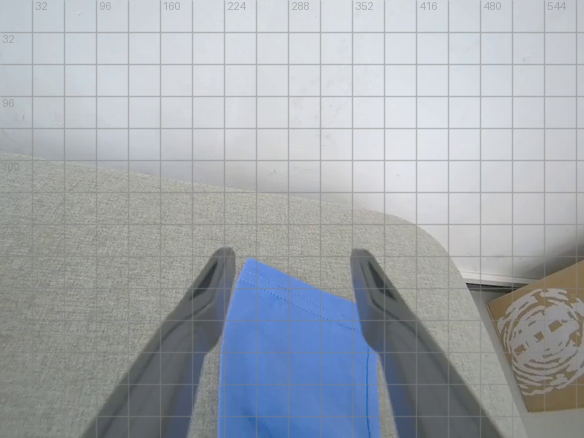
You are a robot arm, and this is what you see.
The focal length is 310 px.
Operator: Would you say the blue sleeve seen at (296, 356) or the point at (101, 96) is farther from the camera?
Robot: point at (101, 96)
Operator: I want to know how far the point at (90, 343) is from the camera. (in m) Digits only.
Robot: 0.169
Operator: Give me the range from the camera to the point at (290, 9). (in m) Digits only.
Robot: 0.244
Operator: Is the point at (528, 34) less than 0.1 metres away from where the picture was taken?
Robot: No
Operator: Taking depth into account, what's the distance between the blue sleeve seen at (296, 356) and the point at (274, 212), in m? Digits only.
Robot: 0.130
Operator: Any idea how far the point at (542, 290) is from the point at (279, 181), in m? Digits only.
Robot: 0.595
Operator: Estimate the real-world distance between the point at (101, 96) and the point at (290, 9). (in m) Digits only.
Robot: 0.201
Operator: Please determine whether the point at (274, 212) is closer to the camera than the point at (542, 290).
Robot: Yes
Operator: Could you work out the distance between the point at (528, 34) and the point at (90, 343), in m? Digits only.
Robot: 0.410
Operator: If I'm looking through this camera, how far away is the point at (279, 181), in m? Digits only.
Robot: 0.418
